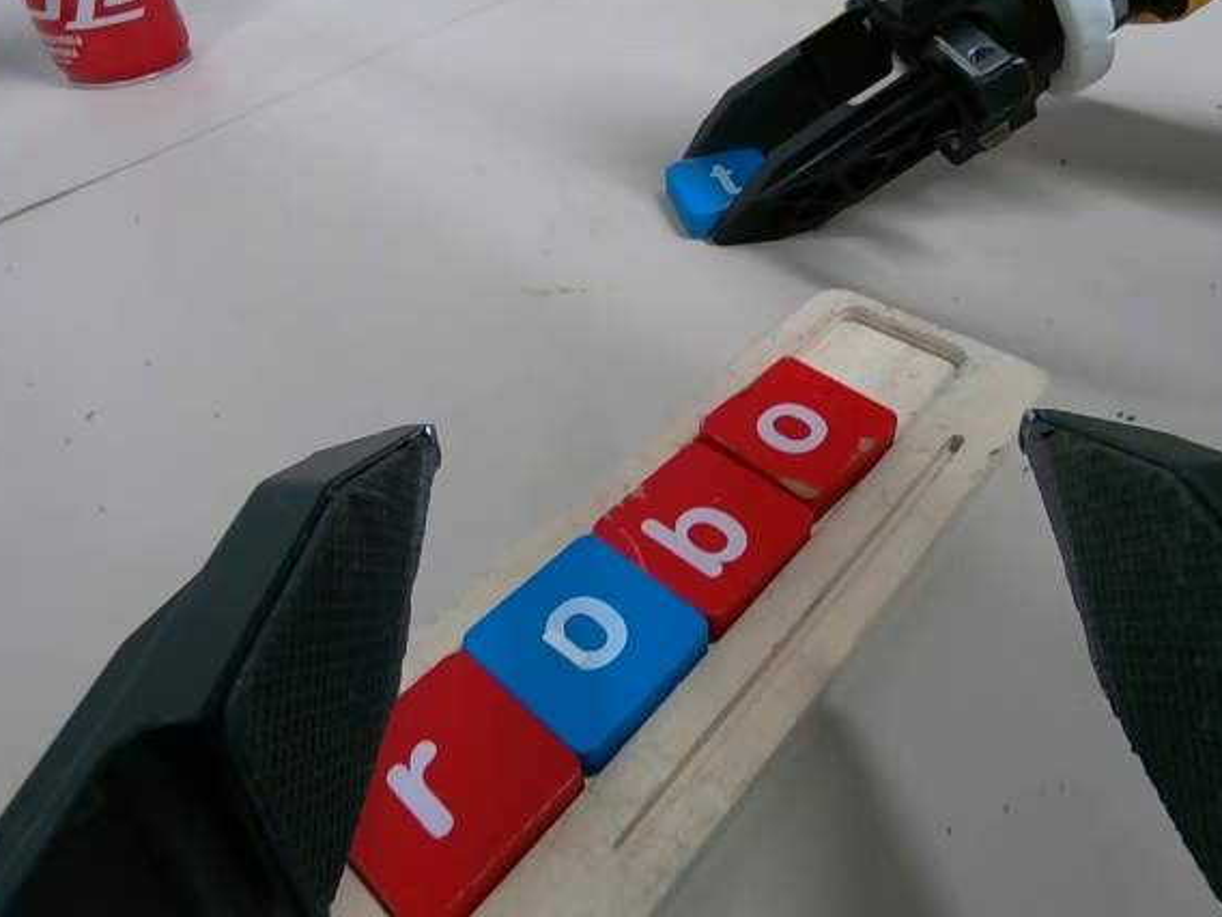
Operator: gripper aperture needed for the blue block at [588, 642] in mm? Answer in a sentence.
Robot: The blue block at [588, 642] is roughly 30 mm across.
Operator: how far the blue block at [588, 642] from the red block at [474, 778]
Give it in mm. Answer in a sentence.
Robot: The red block at [474, 778] lies at a distance from the blue block at [588, 642] of about 27 mm.
